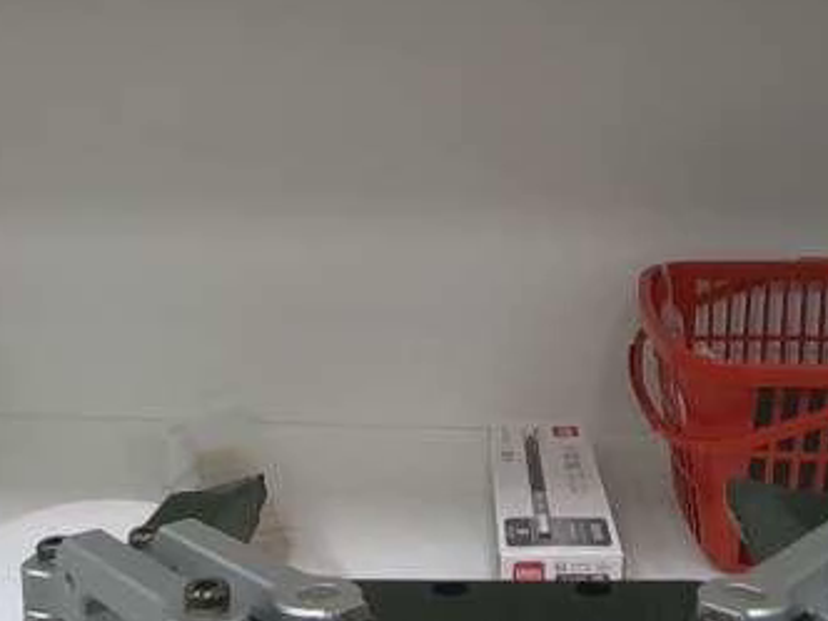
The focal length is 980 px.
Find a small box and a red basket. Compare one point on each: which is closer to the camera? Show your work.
Small box: pixel (552, 512), depth: about 48.9 cm
Red basket: pixel (707, 387), depth: about 43.9 cm
Depths: 43.9 < 48.9
Answer: red basket
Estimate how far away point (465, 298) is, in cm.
61.6
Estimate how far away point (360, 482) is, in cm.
56.9
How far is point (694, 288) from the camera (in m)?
0.584
